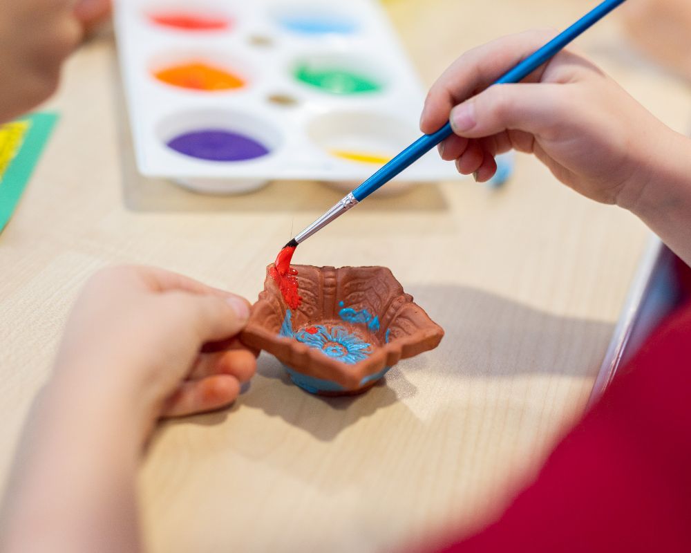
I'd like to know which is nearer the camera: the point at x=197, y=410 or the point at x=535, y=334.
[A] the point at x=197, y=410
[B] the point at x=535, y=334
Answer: A
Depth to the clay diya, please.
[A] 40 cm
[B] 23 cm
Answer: A
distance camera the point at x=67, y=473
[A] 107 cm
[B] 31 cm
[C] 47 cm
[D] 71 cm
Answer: B
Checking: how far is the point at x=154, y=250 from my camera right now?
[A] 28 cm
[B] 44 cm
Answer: B
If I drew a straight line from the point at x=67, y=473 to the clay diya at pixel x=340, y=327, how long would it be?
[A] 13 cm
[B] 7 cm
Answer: A
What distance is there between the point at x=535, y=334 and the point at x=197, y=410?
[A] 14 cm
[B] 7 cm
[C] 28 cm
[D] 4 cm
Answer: A
